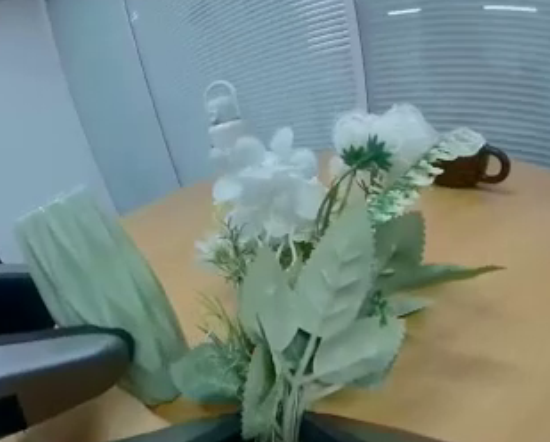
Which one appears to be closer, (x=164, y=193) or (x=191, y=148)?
(x=191, y=148)

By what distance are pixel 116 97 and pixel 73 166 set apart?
2.786 ft

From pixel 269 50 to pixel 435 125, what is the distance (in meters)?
0.59

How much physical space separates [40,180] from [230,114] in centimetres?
209.8

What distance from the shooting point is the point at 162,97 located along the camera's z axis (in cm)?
127.7

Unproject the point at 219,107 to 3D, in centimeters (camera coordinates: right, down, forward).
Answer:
(-11.5, -24.2, 56.8)

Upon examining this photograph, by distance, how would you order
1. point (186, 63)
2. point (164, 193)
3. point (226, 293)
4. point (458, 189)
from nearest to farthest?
point (226, 293) → point (458, 189) → point (186, 63) → point (164, 193)

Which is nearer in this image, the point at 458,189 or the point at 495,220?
the point at 495,220

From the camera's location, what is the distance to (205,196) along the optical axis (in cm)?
55.8

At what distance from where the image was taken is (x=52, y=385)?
6.6 cm

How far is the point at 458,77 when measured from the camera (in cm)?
62.6

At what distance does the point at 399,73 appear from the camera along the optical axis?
71.5 cm

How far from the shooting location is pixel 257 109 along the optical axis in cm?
103.1

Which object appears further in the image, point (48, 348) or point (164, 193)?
point (164, 193)

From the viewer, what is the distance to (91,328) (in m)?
0.09

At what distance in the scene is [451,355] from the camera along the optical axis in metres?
0.12

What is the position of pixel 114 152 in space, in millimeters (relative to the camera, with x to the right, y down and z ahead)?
(-1118, -523, 1784)

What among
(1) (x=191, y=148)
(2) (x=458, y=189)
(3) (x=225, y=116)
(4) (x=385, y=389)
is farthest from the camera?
(1) (x=191, y=148)

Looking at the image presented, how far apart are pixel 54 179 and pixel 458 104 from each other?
8.263 feet

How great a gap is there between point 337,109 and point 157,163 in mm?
1108

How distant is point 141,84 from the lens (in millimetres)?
1326

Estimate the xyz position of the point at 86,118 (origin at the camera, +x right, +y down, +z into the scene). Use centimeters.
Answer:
(-140.2, -83.3, 182.0)

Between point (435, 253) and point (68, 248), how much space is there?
0.26 metres
